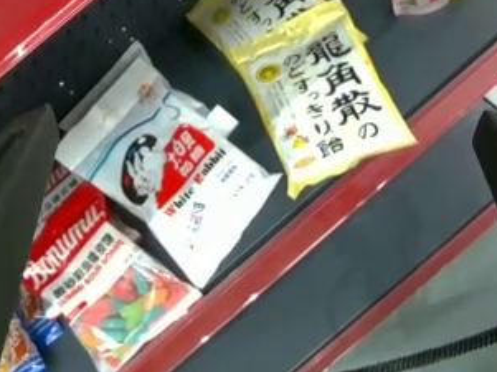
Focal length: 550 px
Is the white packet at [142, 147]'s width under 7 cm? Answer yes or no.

no

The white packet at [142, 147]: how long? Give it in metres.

Around 0.211 m long.

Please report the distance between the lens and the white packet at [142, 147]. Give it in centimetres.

It's roughly 56.8 cm from the lens.

